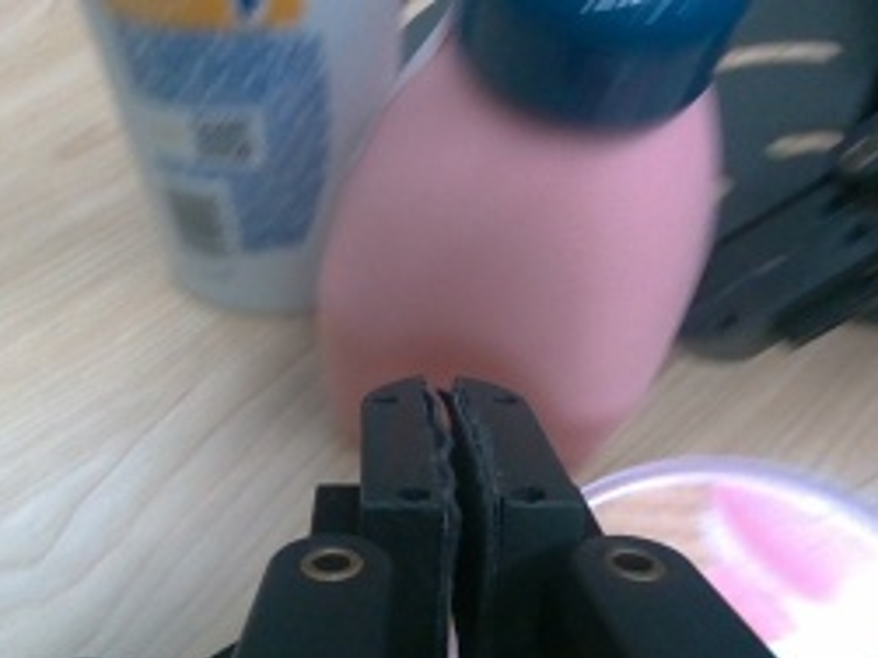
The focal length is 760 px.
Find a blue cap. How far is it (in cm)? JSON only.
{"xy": [596, 61], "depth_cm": 9.1}
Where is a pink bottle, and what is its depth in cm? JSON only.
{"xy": [529, 204], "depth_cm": 10.9}
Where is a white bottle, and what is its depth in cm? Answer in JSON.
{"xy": [250, 78], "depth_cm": 13.8}
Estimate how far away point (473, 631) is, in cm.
8.3
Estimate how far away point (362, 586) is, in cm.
7.1
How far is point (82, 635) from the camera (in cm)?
18.2
